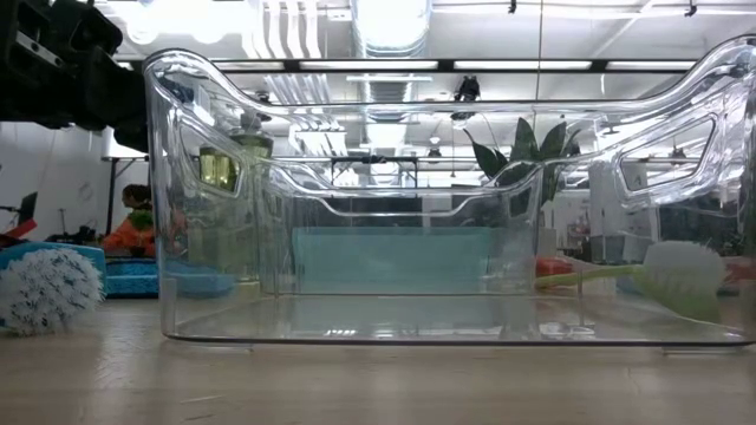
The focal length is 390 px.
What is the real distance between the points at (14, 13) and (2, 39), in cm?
2.1
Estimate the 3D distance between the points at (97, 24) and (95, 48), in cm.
5.5
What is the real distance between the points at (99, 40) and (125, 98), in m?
0.086
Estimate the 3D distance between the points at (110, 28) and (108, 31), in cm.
0.4
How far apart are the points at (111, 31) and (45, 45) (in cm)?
6.1
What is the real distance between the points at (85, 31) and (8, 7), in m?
0.088
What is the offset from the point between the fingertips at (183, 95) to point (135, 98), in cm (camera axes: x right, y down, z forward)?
-3.5, 0.8, -1.6
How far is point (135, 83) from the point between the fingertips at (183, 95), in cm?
4.0
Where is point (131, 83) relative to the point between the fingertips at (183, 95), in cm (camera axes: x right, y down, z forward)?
-4.1, -0.7, -1.2
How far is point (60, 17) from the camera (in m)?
0.348
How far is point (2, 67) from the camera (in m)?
0.266
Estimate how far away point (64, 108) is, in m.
0.339
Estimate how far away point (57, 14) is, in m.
0.349
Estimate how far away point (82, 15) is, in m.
0.348
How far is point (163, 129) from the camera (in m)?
0.450
